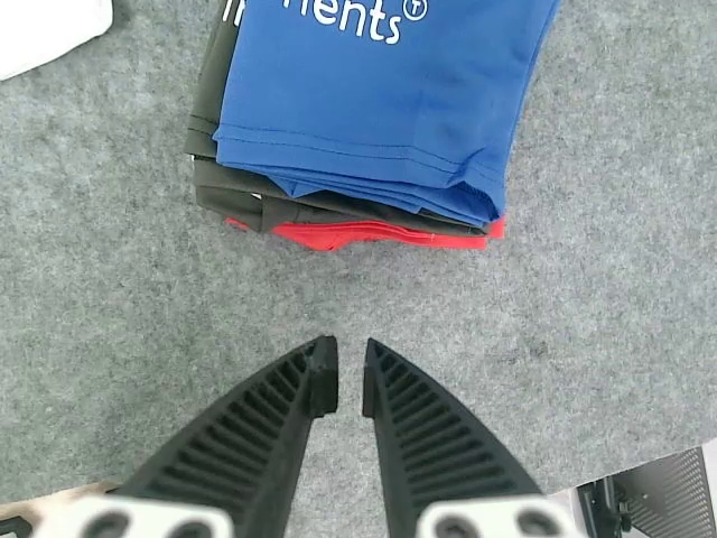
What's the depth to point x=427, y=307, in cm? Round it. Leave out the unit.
31

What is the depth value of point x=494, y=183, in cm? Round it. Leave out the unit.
25

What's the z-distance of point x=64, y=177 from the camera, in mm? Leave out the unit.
252

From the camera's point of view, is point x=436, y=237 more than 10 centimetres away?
yes

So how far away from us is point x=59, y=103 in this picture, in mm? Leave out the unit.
249

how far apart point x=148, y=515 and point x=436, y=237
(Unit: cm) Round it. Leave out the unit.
23

